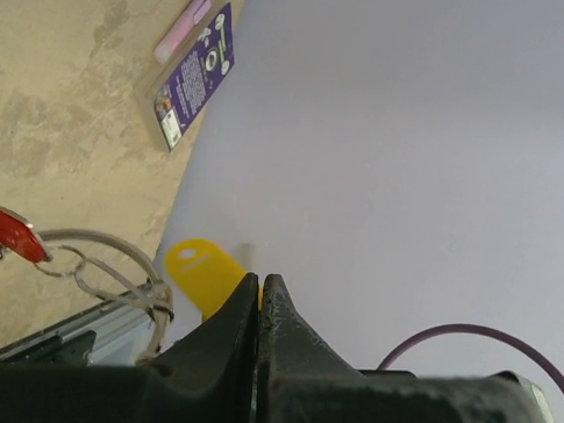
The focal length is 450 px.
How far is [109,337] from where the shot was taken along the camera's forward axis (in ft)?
2.516

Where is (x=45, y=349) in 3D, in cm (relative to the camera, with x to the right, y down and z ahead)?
(-30.6, 17.9, 59.0)

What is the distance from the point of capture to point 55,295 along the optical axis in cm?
58.2

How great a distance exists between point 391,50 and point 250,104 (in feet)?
0.831

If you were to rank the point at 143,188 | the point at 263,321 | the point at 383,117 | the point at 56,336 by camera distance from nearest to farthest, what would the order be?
the point at 263,321
the point at 56,336
the point at 143,188
the point at 383,117

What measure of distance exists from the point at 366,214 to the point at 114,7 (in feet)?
1.592

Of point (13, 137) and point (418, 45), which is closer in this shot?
point (13, 137)

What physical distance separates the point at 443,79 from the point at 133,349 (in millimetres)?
746

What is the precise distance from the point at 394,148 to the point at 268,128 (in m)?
0.220

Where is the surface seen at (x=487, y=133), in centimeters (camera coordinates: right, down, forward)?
(32.5, -12.4, 70.3)

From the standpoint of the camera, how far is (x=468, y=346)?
28.89 inches

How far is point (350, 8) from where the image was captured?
737 millimetres

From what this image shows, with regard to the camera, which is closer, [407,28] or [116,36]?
[116,36]

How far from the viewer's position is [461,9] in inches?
27.43

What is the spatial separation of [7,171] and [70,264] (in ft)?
0.619

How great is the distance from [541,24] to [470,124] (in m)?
0.179

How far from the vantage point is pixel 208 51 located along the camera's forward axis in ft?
2.109

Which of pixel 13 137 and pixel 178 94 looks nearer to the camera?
pixel 13 137

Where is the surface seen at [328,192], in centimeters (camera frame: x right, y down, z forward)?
(8.0, -3.3, 77.4)

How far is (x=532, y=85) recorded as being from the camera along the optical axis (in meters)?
0.681

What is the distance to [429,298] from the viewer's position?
0.746 meters

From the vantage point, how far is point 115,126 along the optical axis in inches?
21.69

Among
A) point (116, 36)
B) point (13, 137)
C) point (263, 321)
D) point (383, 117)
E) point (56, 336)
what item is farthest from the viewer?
point (383, 117)
